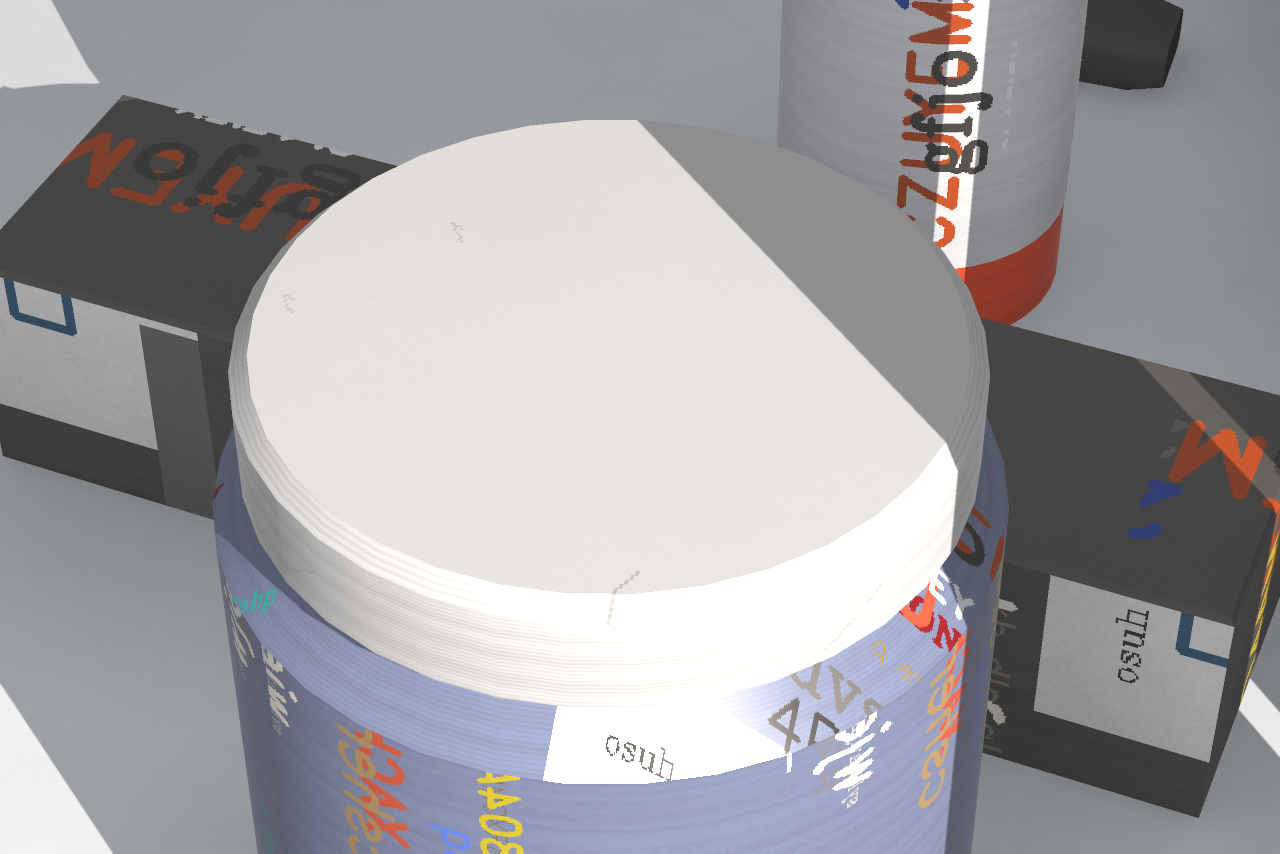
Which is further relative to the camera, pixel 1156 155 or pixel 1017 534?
pixel 1156 155

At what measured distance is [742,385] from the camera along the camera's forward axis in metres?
0.295

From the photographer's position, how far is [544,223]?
314 mm

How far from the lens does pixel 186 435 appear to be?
0.431 m

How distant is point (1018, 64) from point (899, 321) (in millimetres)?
144

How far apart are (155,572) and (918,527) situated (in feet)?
0.580

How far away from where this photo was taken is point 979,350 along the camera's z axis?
30.0 cm

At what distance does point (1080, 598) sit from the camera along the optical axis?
382 mm

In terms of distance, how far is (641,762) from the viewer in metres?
0.284

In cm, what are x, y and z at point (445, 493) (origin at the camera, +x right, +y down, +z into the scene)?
(-1.8, 0.6, 28.4)

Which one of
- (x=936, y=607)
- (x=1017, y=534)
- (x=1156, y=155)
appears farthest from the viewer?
(x=1156, y=155)

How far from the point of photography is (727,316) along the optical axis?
0.303 metres

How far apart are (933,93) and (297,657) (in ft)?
0.579

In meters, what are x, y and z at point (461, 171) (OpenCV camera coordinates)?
(-0.019, -0.027, 0.320)

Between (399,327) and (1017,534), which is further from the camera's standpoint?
(1017,534)

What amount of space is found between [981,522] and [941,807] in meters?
0.031

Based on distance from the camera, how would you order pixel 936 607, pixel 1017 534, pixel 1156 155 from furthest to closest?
1. pixel 1156 155
2. pixel 1017 534
3. pixel 936 607

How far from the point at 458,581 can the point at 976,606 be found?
5.5 centimetres

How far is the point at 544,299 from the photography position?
0.305 m

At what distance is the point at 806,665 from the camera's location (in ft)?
0.935

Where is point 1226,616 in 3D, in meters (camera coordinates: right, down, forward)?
(0.072, 0.023, 0.375)

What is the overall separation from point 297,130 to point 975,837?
0.184 meters
